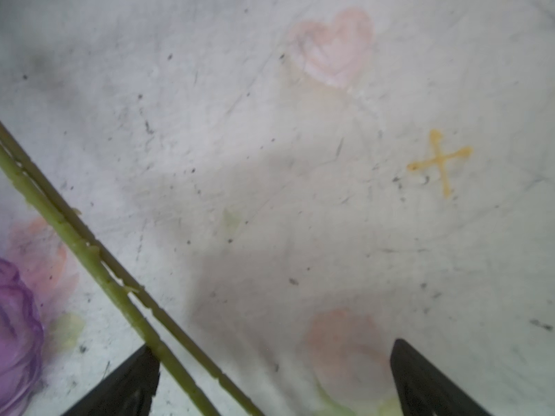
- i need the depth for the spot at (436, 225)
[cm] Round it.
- 11 cm from the camera.
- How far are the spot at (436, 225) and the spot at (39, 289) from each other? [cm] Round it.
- Roughly 20 cm.
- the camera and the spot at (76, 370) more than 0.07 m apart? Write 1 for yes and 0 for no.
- 1
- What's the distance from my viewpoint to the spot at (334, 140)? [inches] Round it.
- Roughly 4 in from the viewpoint.
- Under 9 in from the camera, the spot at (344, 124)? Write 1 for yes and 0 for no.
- 1
